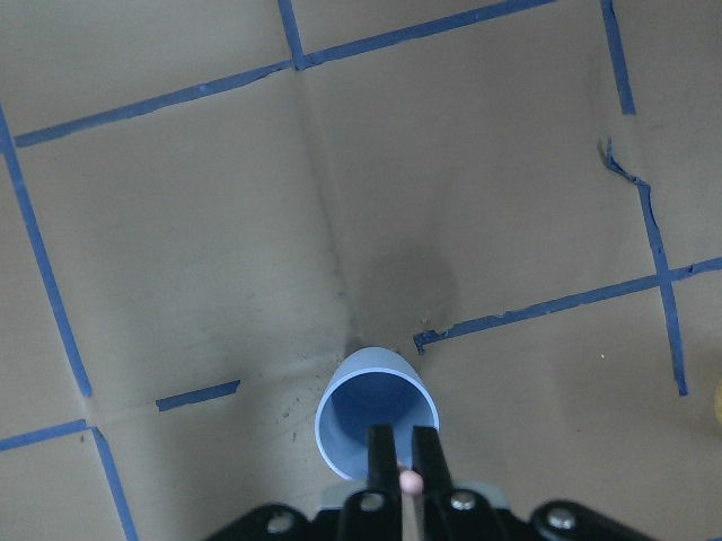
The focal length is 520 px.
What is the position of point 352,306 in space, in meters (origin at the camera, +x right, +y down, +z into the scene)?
(-0.012, 0.032, 0.425)

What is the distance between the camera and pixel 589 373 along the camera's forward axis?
1.406 feet

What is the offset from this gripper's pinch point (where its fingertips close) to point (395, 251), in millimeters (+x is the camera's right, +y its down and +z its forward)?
(11, -72, 260)

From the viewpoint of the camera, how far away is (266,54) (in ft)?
1.328

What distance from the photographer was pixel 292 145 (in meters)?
0.412

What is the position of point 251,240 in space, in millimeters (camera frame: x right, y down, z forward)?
(-94, -21, 421)

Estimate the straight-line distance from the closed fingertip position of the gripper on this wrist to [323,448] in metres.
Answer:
0.181

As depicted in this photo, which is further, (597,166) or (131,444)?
(131,444)

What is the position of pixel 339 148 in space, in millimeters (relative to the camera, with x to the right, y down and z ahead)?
(-23, -94, 412)

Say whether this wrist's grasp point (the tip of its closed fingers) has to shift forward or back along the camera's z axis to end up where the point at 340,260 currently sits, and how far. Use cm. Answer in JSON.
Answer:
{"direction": "forward", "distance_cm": 26.2}

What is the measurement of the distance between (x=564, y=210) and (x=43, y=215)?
16.51 inches

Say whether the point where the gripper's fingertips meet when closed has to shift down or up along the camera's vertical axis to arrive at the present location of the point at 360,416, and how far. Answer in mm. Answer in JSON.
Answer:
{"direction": "down", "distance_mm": 58}

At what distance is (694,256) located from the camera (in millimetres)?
417

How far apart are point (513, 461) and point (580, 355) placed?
0.105m

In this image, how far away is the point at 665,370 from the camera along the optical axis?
427mm

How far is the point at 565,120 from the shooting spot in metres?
0.407

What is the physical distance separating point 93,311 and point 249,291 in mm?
131

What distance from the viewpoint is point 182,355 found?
432 millimetres

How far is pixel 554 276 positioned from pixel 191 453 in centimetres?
33.6

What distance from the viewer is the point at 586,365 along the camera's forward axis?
0.428 meters

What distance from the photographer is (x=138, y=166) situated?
0.415 m

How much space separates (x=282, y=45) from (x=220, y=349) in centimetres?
24.8

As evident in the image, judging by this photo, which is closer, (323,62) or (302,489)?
(323,62)

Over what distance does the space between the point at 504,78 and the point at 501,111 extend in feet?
0.082
